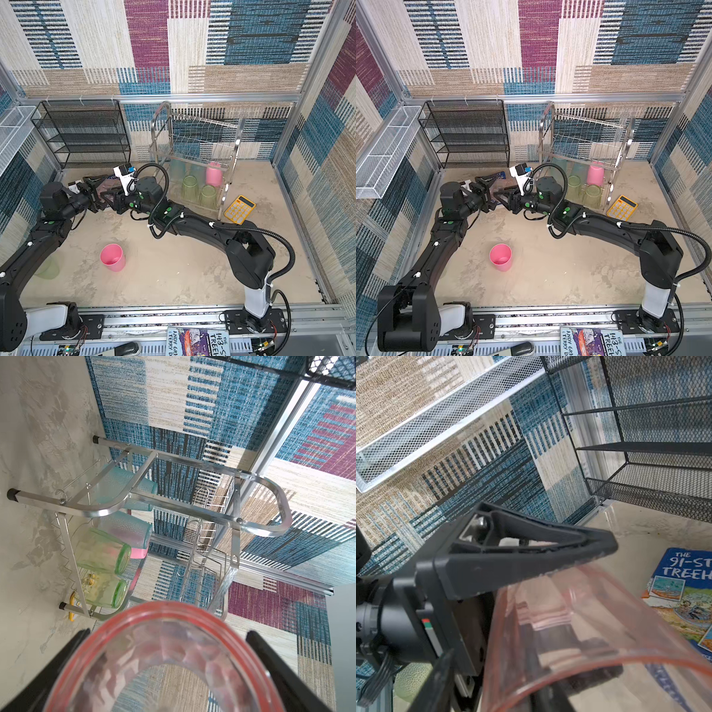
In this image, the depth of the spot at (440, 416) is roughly 38.4 cm.
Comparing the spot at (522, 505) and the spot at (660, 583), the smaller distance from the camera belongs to the spot at (660, 583).
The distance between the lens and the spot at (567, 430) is 59.9 cm.
